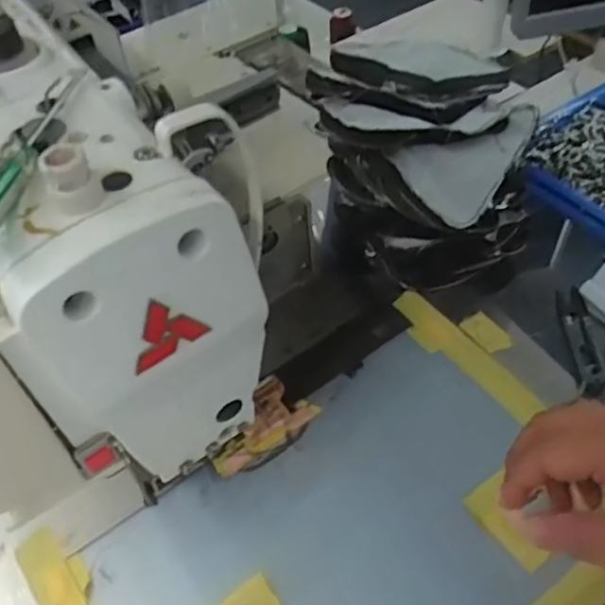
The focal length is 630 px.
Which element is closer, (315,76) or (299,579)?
(299,579)

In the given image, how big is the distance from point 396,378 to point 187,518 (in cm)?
18.6

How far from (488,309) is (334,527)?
0.768 ft

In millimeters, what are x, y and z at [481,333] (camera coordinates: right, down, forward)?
(144, 25, 506)

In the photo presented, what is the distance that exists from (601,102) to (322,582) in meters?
0.585

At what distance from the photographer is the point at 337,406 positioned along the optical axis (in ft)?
1.557

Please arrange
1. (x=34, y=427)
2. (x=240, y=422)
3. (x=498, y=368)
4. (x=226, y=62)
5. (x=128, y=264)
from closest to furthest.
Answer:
(x=128, y=264), (x=34, y=427), (x=240, y=422), (x=498, y=368), (x=226, y=62)

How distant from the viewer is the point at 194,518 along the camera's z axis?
1.414 ft

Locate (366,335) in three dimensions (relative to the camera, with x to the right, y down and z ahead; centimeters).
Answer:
(5.2, 2.7, 51.4)

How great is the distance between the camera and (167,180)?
0.839 ft

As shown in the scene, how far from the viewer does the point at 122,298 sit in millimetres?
249

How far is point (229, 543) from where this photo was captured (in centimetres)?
41.7

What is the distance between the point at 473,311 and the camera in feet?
1.753

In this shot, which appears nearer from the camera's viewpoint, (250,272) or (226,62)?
(250,272)

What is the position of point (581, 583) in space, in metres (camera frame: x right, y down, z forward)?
(0.142, 0.143, 0.321)

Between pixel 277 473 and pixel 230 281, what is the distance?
0.212 meters

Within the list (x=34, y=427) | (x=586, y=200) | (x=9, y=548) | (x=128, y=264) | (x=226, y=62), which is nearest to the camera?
(x=128, y=264)

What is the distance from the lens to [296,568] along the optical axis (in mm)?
399

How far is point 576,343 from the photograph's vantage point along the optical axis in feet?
1.648

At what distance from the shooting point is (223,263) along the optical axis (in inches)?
10.72

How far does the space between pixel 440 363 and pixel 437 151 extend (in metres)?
0.163

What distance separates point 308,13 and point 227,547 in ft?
2.924

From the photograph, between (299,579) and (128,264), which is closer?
(128,264)
